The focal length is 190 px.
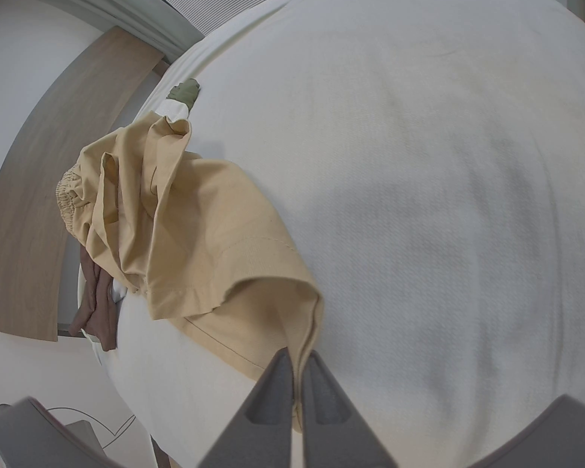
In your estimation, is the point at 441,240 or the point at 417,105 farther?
the point at 417,105

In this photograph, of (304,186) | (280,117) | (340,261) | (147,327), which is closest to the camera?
(340,261)

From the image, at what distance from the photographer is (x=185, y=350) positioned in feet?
0.467

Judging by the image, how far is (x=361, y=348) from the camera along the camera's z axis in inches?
3.34

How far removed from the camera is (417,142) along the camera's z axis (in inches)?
3.95

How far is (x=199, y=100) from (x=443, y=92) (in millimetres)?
360

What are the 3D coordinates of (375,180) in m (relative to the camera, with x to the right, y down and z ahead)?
(0.049, -0.032, 0.107)

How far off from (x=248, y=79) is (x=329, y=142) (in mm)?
193

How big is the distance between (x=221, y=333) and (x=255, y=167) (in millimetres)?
130

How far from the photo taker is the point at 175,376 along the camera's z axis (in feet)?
0.468

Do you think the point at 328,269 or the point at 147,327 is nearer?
the point at 328,269

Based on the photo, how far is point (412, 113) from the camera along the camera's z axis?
0.105 metres

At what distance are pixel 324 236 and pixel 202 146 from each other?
205 millimetres

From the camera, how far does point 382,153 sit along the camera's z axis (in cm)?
11.0

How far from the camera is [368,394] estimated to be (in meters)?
0.075

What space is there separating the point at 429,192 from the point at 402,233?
28 mm

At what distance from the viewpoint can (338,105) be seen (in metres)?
0.136

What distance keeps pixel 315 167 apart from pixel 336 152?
0.018 meters

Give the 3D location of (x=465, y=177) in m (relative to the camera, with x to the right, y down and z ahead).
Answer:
(0.094, -0.033, 0.082)

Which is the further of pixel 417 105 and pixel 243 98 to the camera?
pixel 243 98

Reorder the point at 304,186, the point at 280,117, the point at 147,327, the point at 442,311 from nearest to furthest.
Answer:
the point at 442,311 < the point at 304,186 < the point at 280,117 < the point at 147,327

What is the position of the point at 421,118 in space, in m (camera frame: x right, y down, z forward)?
(0.083, -0.077, 0.102)

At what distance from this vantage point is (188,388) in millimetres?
131
